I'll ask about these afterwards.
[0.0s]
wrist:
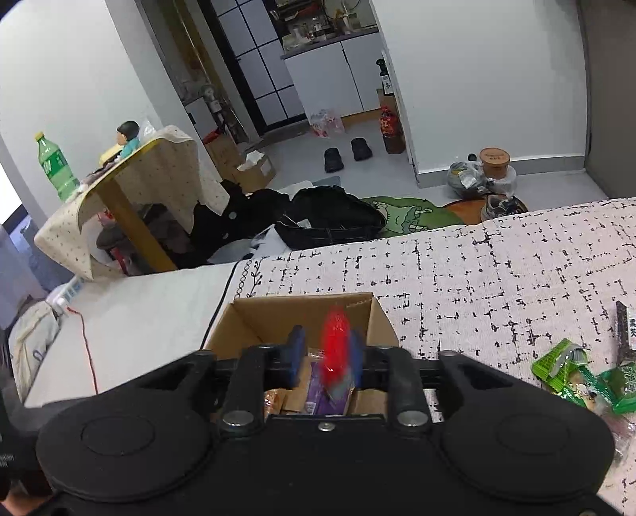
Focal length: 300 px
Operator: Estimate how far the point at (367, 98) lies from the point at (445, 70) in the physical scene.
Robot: about 133.2 cm
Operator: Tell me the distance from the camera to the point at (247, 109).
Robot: about 278.8 cm
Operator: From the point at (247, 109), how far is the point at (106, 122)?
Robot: about 186.8 cm
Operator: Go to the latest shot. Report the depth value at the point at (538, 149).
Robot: about 106.0 cm
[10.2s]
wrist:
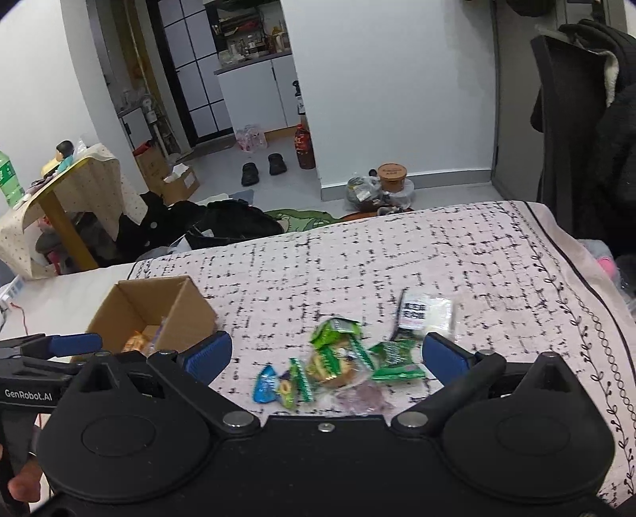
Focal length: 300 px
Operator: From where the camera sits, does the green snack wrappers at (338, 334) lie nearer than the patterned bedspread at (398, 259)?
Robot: yes
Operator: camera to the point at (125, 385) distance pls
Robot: about 6.0 cm
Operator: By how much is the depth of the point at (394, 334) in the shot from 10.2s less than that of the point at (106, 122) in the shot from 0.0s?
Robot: 84.6 cm
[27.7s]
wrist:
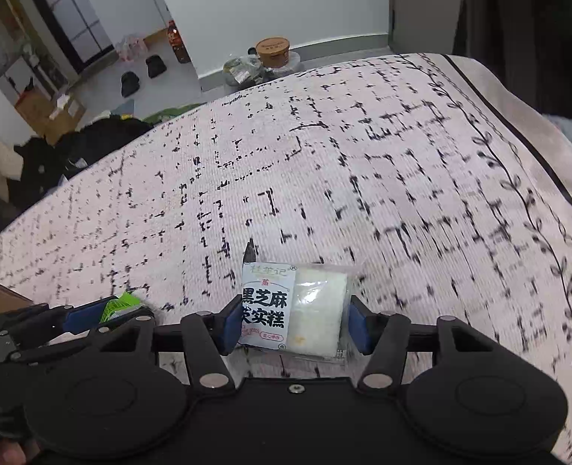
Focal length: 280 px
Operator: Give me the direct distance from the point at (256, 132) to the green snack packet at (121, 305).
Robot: about 18.3 cm
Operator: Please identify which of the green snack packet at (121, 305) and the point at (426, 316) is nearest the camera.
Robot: the point at (426, 316)
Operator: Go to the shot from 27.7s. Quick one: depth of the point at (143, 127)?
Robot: about 91.4 cm
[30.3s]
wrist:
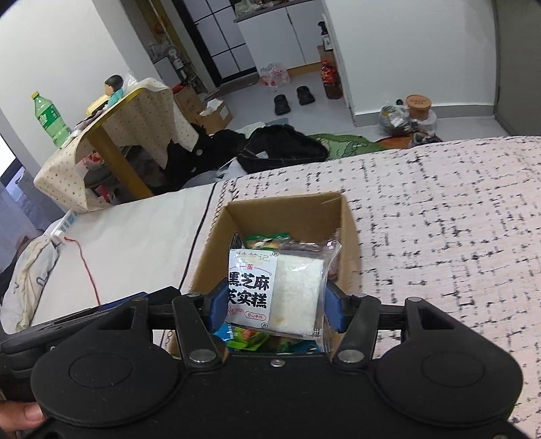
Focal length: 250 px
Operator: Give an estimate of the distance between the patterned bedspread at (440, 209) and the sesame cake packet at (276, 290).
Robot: about 30.1 cm
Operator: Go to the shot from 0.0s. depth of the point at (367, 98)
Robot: about 214.1 cm
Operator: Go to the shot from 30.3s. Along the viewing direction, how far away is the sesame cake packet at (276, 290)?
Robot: about 12.8 cm
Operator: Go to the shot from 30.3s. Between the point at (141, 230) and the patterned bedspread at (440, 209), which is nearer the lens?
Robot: the patterned bedspread at (440, 209)
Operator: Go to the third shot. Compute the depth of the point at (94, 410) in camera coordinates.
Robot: about 3.8 cm
